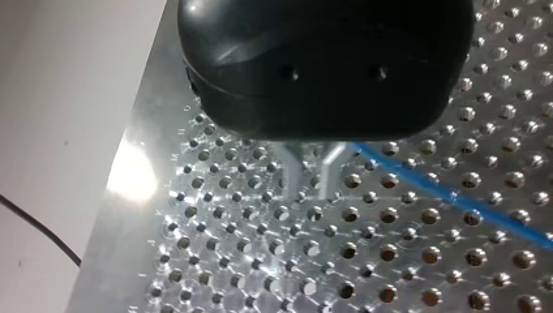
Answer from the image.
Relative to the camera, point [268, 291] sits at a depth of 8.6 inches.
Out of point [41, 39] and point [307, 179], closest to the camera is point [307, 179].
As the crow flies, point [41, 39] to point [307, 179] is 66.8 inches.
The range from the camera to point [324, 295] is 8.3 inches.
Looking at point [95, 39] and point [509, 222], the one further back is point [95, 39].
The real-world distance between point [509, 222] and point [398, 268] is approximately 2.3 inches.
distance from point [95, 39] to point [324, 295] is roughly 59.9 inches
